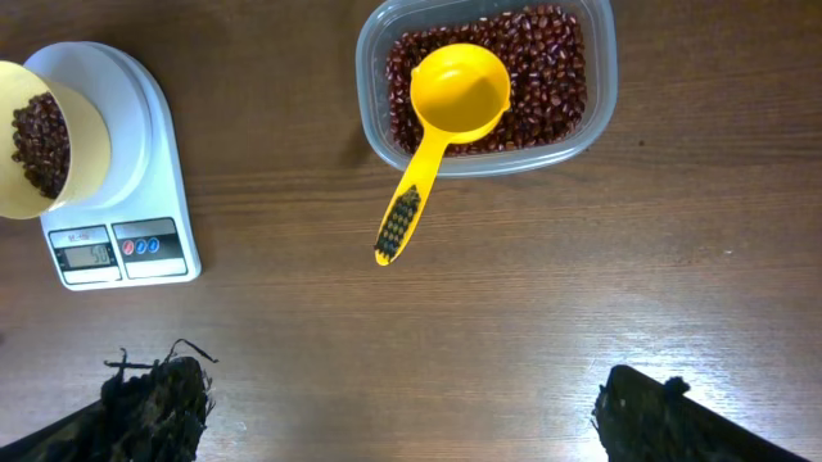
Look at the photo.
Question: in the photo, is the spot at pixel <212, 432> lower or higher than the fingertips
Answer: The spot at pixel <212, 432> is lower in the photo.

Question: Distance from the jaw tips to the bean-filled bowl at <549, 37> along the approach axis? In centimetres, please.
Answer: The bean-filled bowl at <549, 37> lies ahead of the gripper tips, along the gripper axis, by 23.4 cm.

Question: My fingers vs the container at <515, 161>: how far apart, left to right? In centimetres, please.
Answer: The left-right offset of the container at <515, 161> with respect to the end effector is 6.7 cm right.

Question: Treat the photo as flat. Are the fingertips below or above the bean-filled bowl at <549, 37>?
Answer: The fingertips appear below the bean-filled bowl at <549, 37> in the photo.

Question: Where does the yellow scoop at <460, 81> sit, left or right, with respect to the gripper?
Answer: To grasp the yellow scoop at <460, 81>, the jaws have to slide right.

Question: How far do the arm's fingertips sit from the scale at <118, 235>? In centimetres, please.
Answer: From the end effector fingertips to the scale at <118, 235> it is 40.0 cm.

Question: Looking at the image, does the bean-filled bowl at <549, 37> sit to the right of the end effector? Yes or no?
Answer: Yes

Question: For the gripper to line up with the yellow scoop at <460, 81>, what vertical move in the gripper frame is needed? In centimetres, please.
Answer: The up/down offset of the yellow scoop at <460, 81> from the tool axis, in the tool frame, is 4.6 cm up.

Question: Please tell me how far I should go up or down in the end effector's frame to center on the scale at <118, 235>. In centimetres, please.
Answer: The TCP, moving up or down in the gripper's frame to center on the scale at <118, 235>, needs to go 9.4 cm down.

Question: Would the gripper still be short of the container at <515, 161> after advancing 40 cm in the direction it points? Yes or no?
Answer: No

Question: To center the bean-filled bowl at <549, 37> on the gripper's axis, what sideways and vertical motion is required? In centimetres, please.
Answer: To center the bean-filled bowl at <549, 37> on the tool axis, the gripper moves 9.3 cm right and 7.3 cm up.

